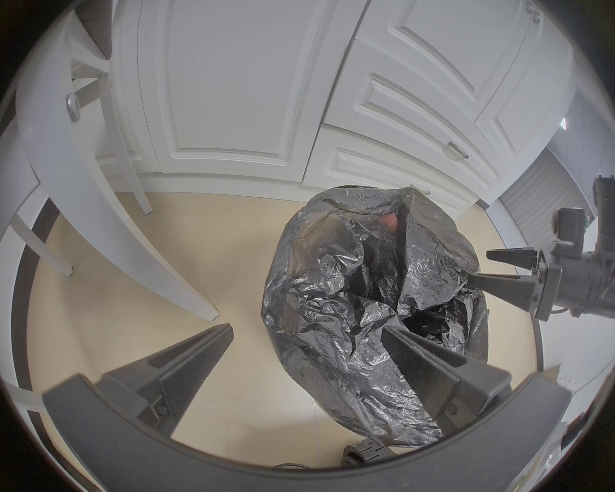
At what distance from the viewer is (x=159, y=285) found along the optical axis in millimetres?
119

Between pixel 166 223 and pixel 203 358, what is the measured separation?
0.465 metres

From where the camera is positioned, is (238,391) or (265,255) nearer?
(238,391)

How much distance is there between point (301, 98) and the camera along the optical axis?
0.260m

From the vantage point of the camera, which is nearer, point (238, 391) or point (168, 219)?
point (238, 391)

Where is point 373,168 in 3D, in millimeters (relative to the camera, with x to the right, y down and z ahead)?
(187, -215, 420)

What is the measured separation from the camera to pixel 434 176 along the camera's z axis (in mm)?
439

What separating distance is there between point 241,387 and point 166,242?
1.234 feet

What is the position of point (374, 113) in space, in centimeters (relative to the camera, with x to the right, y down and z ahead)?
(14.6, -28.4, 28.2)

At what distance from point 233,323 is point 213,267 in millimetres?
135

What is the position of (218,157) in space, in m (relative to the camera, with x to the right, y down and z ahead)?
(-0.216, -0.219, 0.350)

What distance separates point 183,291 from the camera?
153mm

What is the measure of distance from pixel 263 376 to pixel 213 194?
49.6 centimetres

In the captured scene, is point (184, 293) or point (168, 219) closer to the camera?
point (184, 293)

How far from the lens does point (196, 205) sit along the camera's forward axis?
0.421 meters

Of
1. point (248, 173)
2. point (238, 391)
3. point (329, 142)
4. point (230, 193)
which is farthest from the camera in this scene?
point (230, 193)

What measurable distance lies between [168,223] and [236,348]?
0.365m

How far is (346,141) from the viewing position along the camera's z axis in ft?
1.139

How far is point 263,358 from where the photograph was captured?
286 mm

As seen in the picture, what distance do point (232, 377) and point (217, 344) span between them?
27.9 cm

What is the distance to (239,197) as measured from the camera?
18.72 inches

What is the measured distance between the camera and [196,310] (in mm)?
212

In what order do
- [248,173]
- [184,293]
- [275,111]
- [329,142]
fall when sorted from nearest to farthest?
[184,293] < [275,111] < [329,142] < [248,173]
